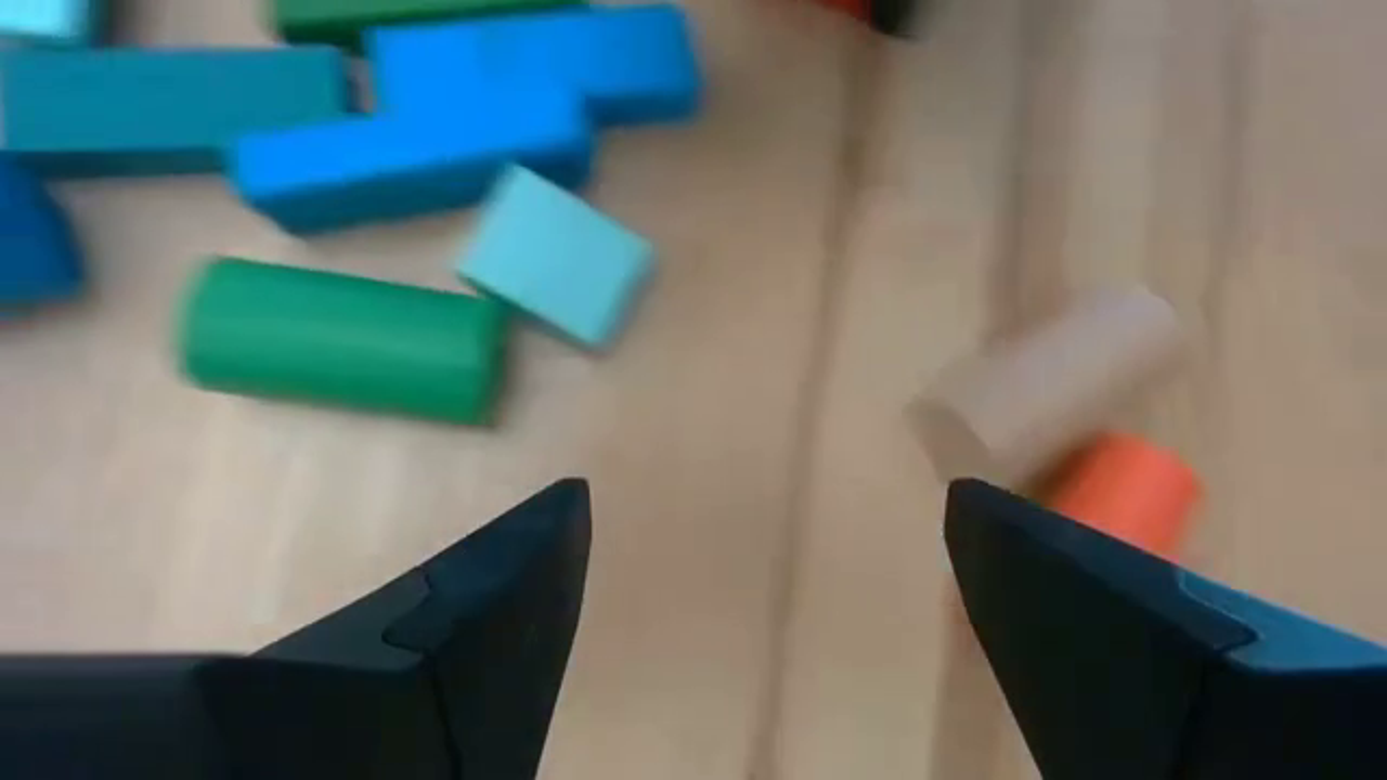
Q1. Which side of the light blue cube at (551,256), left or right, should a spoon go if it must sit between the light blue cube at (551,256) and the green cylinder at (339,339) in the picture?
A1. left

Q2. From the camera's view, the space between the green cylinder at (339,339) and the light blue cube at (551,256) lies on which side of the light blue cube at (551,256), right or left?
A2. left

